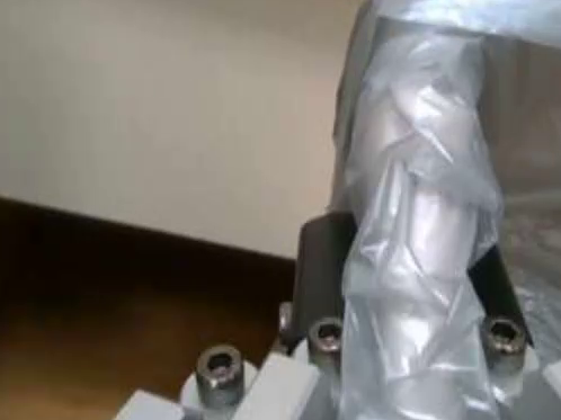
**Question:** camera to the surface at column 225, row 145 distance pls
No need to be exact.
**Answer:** 30 centimetres

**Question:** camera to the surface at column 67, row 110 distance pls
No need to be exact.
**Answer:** 29 centimetres

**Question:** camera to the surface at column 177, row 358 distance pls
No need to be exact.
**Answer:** 55 centimetres

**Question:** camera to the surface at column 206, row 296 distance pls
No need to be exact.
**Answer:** 61 centimetres

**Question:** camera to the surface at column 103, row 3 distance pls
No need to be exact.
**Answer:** 27 centimetres

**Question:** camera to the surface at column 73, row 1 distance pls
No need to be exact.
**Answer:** 27 centimetres

